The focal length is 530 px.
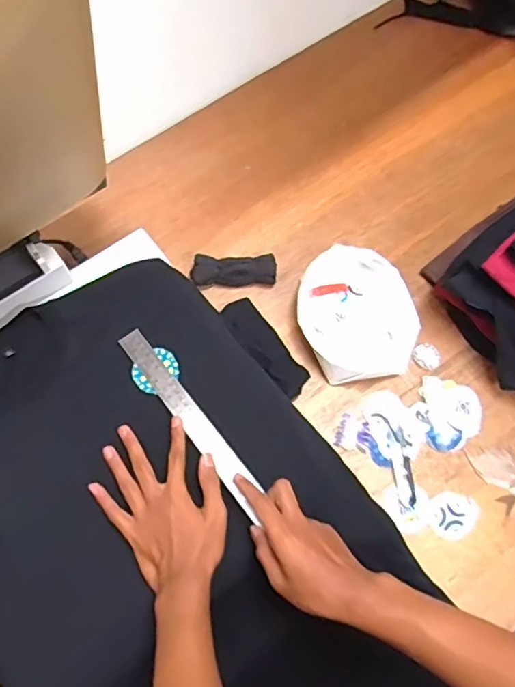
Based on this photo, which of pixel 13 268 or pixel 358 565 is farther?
pixel 13 268

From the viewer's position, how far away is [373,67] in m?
0.96

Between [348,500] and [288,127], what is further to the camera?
[288,127]

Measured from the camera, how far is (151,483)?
1.915 feet

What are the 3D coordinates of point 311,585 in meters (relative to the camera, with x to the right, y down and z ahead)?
(0.051, 0.229, 0.499)

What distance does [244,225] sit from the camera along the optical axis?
856mm

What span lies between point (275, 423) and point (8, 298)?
373mm

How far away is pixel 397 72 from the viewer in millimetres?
956

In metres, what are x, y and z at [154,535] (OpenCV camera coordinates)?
(-0.108, 0.201, 0.555)

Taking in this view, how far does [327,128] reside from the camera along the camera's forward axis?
905mm

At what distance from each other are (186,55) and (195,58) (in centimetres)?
1.6

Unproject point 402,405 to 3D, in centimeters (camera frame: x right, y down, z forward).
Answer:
(20.8, 8.9, 75.8)

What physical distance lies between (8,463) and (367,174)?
68.7 centimetres

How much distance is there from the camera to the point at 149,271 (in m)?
0.68

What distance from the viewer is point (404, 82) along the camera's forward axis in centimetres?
94.8

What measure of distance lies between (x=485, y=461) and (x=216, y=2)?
31.38 inches

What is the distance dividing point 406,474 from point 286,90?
2.271 feet

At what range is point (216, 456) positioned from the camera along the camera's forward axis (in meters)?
0.60

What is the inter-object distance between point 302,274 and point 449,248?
0.23 meters

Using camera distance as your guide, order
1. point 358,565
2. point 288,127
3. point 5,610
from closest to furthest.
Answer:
point 358,565, point 5,610, point 288,127

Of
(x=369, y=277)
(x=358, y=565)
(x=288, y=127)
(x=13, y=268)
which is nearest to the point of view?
(x=358, y=565)

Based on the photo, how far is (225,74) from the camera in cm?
91.7

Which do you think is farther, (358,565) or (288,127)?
(288,127)
